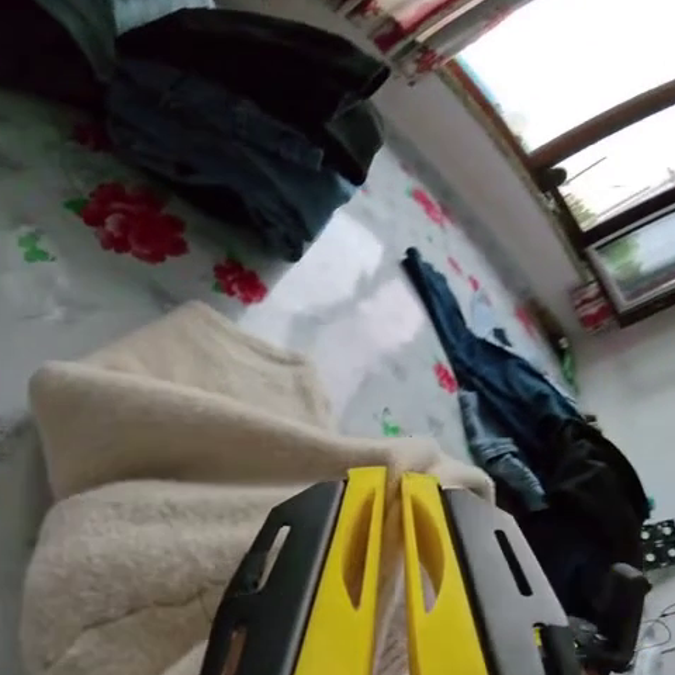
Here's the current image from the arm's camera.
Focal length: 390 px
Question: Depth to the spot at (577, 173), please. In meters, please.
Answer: 1.97 m

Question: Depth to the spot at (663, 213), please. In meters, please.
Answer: 1.88 m

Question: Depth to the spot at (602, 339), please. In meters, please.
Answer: 2.05 m

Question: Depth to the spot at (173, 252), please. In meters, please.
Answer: 0.50 m

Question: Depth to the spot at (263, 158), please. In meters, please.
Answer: 0.48 m

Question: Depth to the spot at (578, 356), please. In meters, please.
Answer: 2.13 m

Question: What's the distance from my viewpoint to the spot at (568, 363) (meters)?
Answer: 2.06 m

